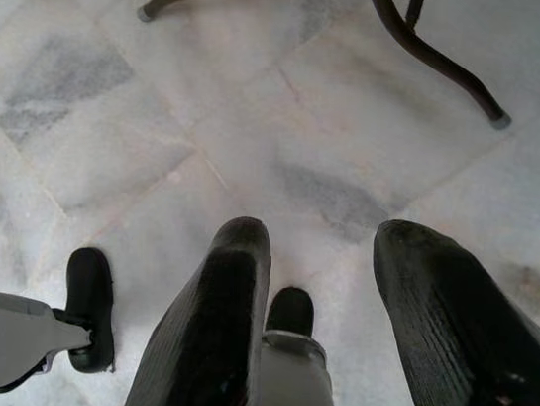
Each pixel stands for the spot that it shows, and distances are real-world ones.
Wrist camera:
- distance from the spot at pixel [433, 144] to the spot at pixel [39, 111]: 68.7 centimeters
- 3D distance between the spot at pixel [86, 81] and the spot at pixel [453, 99]: 63.3 centimeters
- depth at the spot at pixel [86, 81]: 70.3 centimeters
